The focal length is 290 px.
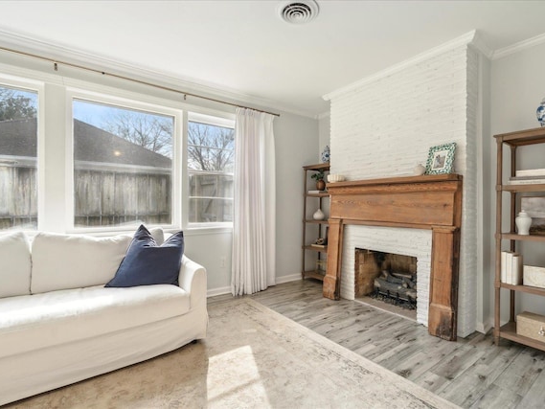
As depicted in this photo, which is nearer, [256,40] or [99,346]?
[99,346]

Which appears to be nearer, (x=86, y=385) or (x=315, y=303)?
(x=86, y=385)

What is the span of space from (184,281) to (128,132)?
1.85 meters

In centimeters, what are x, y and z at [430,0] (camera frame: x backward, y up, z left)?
(-197, 140, -109)

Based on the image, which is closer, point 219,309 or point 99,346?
point 99,346

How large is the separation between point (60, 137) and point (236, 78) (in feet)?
5.93

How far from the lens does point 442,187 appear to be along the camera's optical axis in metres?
2.48

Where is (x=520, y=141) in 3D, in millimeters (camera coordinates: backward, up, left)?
(-2370, 532, -2088)

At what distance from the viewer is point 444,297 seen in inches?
94.8

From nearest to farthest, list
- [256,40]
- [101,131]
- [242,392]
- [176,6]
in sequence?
[242,392], [176,6], [256,40], [101,131]

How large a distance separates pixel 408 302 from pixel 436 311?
699 millimetres

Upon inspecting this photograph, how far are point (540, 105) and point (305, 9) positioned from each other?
1911mm

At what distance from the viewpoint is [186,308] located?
224 centimetres

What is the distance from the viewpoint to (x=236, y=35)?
96.8 inches

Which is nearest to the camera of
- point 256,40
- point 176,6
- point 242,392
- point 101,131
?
point 242,392

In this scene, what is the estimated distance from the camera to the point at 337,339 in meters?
2.39

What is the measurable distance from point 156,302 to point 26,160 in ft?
6.12

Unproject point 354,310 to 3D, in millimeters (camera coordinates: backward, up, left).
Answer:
(-3026, -1112, -865)

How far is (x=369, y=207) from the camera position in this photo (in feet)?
10.3

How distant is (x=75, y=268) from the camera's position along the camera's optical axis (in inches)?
94.4

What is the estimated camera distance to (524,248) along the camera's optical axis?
2451 mm

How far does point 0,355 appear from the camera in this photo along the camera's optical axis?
165 centimetres

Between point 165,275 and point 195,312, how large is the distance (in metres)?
0.39
